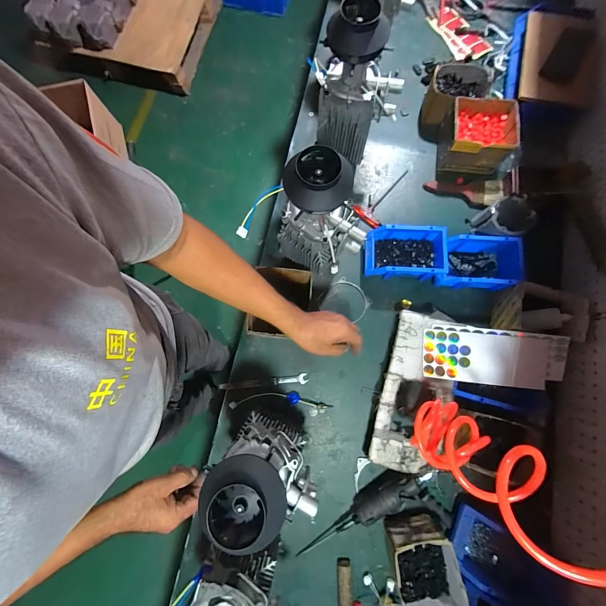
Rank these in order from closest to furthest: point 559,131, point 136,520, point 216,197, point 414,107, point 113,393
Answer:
1. point 113,393
2. point 136,520
3. point 559,131
4. point 414,107
5. point 216,197

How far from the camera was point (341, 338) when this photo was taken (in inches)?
19.25

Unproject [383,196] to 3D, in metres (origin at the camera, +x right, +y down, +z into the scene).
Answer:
(0.217, -0.288, 0.761)

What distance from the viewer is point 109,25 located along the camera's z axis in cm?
149.7

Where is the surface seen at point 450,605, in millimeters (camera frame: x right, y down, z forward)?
(286, 587, 546)

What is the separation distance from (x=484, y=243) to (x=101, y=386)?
773 mm

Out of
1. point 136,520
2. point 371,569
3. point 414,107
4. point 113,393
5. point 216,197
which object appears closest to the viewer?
point 113,393

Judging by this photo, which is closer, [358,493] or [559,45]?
[358,493]

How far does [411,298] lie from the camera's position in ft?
2.33

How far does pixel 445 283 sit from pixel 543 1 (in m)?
0.90

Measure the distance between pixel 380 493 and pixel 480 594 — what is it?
240mm

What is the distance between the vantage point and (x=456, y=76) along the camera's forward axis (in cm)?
75.0

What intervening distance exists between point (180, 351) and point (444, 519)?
681 mm

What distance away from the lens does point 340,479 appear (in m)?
0.63

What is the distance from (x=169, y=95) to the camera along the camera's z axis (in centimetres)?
171.3

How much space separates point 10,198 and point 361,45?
0.56 metres

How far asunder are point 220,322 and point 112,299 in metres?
1.18

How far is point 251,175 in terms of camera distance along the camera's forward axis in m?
1.57

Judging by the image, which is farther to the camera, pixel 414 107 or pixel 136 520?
pixel 414 107

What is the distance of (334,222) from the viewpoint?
0.52 m

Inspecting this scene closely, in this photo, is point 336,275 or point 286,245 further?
point 336,275

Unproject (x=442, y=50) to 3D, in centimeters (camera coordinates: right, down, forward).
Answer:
(41.9, -76.0, 84.6)

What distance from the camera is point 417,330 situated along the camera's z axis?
628 mm
